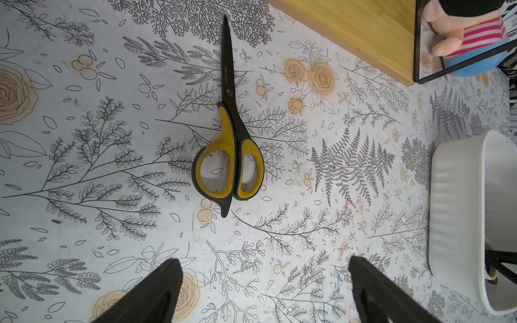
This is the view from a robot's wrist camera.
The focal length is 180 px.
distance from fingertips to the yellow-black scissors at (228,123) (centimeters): 11.4
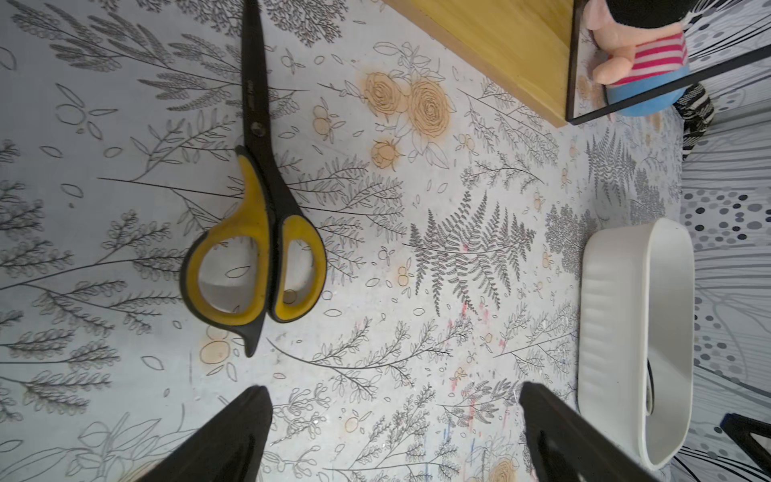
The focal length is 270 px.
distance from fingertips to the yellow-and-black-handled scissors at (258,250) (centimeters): 9.4
